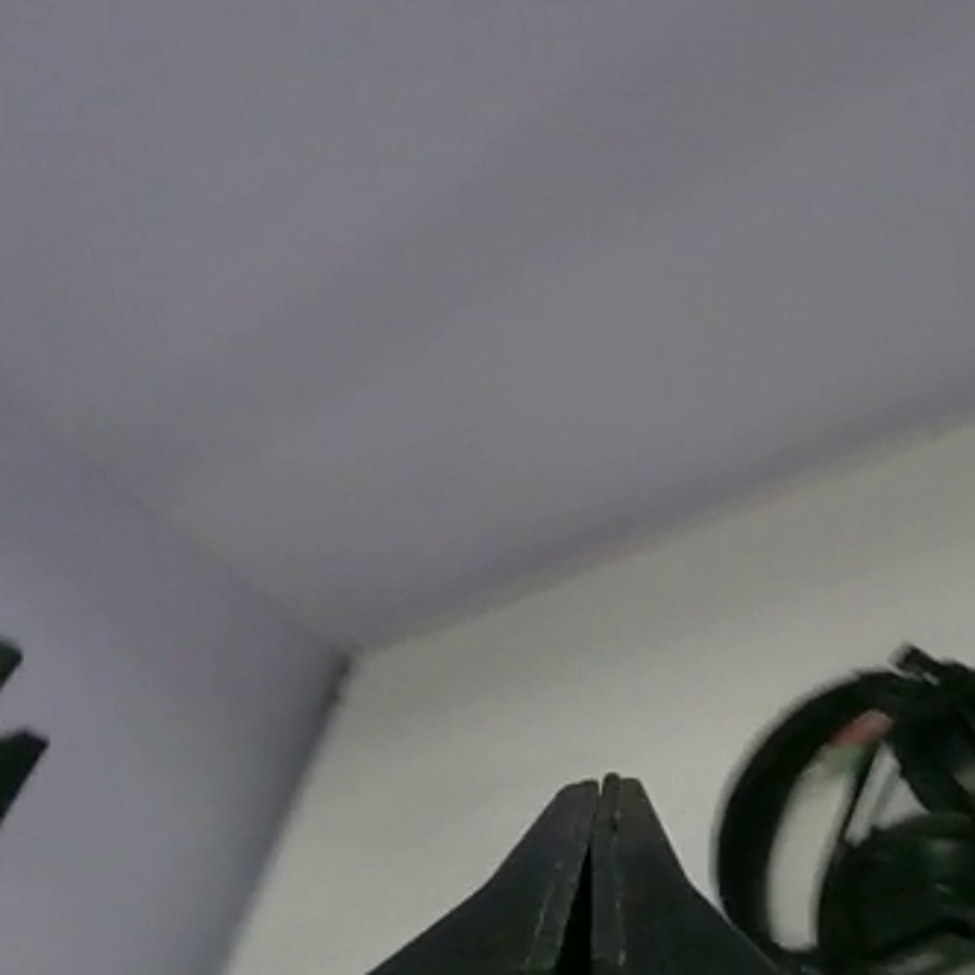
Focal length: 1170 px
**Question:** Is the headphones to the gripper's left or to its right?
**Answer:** right

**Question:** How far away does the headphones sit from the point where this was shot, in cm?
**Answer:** 46.5 cm

